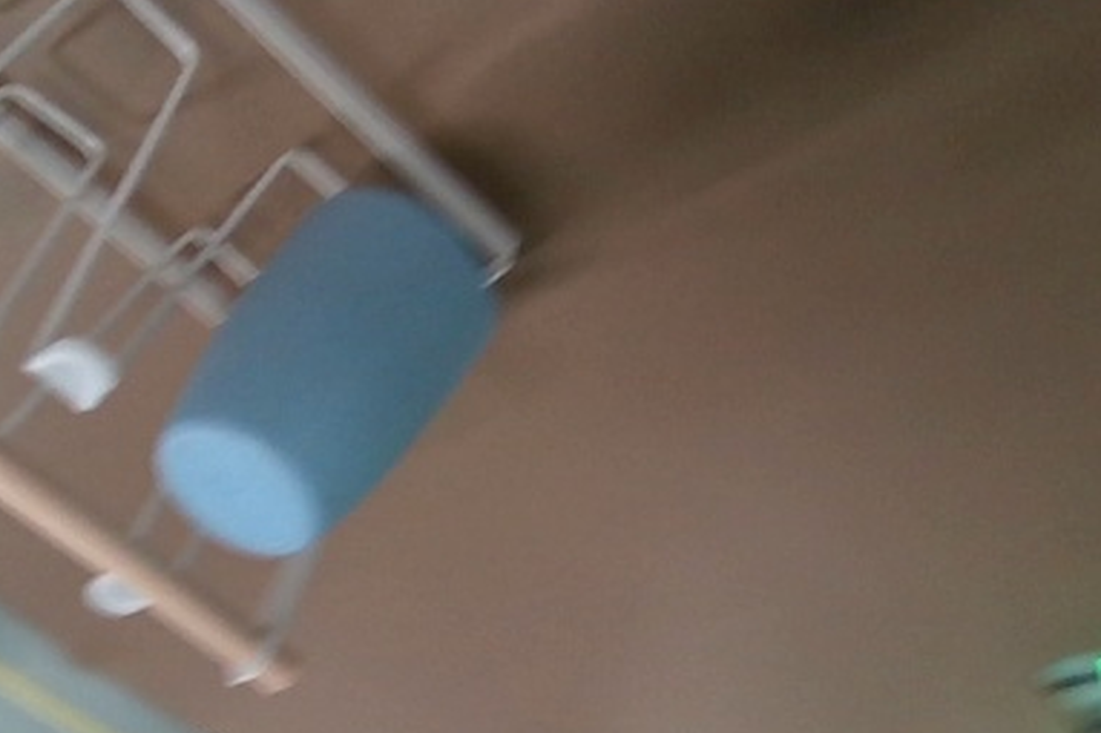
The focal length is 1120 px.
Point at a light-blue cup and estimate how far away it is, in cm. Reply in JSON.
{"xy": [352, 337], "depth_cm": 32.7}
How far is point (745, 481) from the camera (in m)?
0.479
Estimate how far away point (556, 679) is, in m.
0.648
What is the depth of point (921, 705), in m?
0.566
